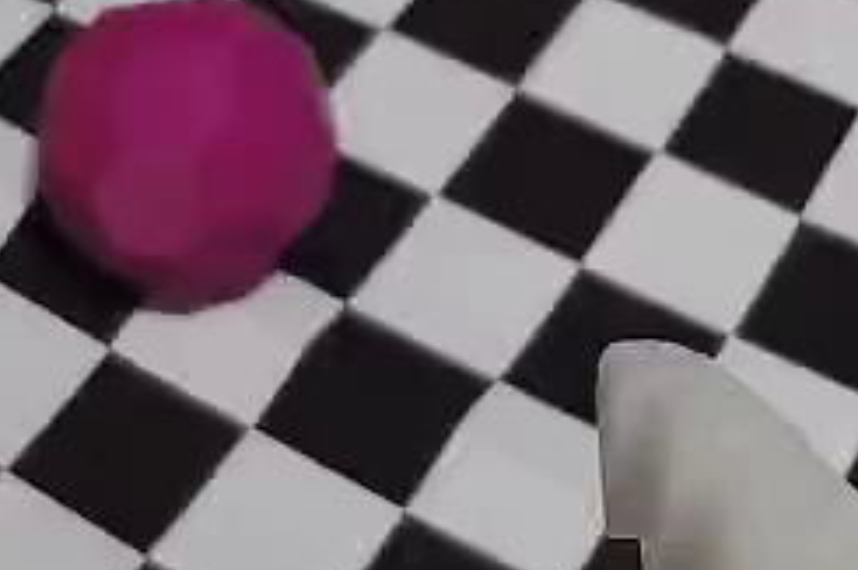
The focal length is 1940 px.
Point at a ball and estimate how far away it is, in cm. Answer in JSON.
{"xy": [187, 145], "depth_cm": 20.3}
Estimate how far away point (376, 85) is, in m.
0.25
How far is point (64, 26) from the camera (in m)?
0.26
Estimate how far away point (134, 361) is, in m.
0.22
